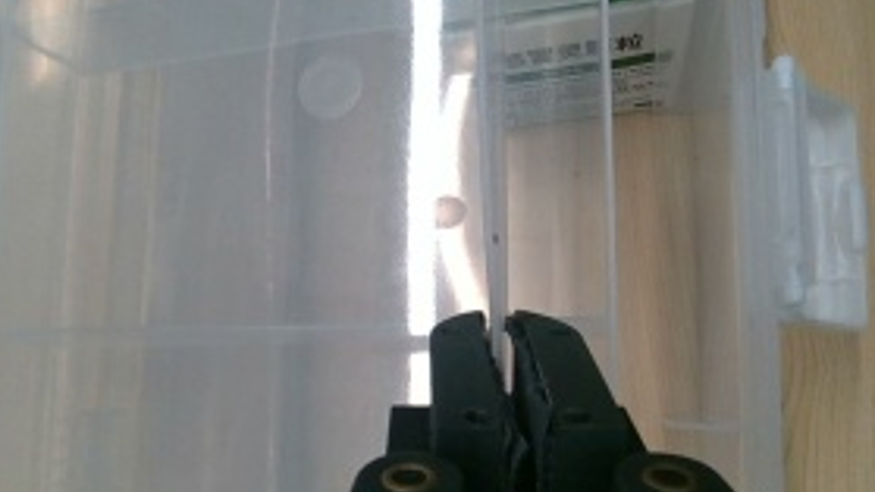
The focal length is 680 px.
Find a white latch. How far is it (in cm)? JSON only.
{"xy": [804, 227], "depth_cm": 16.4}
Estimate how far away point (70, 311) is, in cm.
22.9
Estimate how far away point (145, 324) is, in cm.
21.8
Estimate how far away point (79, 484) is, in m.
0.227
